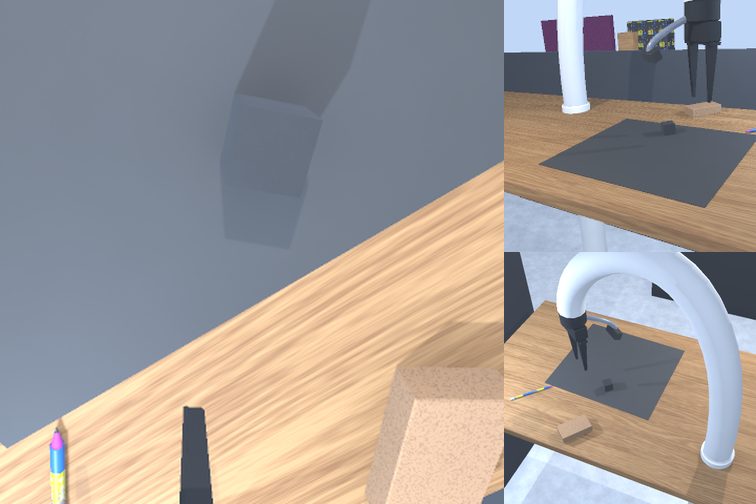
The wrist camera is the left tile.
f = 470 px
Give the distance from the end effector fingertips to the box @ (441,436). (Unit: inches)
7.0 in
